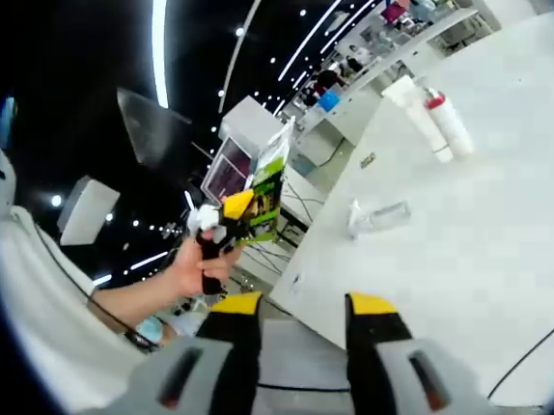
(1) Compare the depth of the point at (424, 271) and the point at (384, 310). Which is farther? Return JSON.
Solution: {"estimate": "point at (424, 271)"}
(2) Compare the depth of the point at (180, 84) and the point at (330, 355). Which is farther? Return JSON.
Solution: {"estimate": "point at (180, 84)"}
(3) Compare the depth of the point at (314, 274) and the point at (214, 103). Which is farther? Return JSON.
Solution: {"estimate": "point at (214, 103)"}
